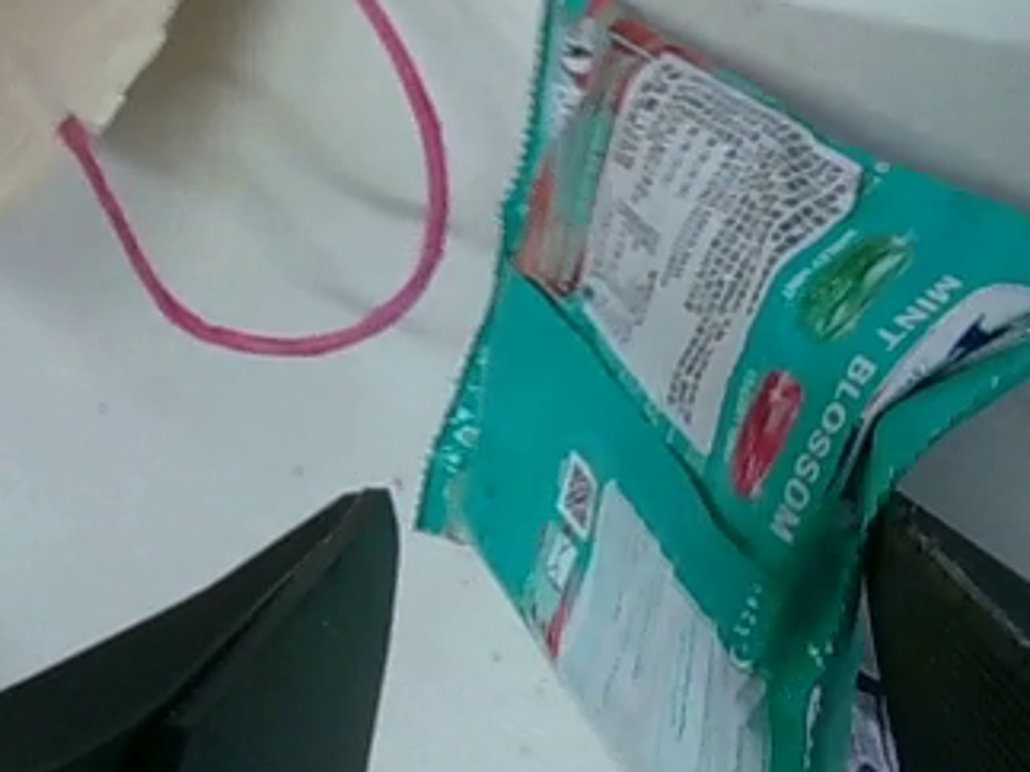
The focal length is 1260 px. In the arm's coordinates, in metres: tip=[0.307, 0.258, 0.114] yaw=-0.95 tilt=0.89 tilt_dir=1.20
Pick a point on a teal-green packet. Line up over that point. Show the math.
Teal-green packet: at (747, 311)
Going straight down, the gripper lands at: (771, 435)
Gap right in the image ~ -0.011 m
Gap up in the image ~ 0.015 m
Image right, in the arm's axes = (cos(yaw), sin(yaw)) = (cos(-0.95), sin(-0.95)) = (0.582, -0.813)
Image up, in the arm's axes = (-sin(yaw), cos(yaw)) = (0.813, 0.582)
Move = gap right * image right + gap up * image up = -0.011 * (0.582, -0.813) + 0.015 * (0.813, 0.582) = (0.006, 0.018) m
Target = tip + move = (0.307, 0.258) + (0.006, 0.018) = (0.313, 0.276) m
Distance to move = sqrt(0.006**2 + 0.018**2) = 0.019 m
Lined up already (within 0.02 m)? 0.019 < 0.02, so yes
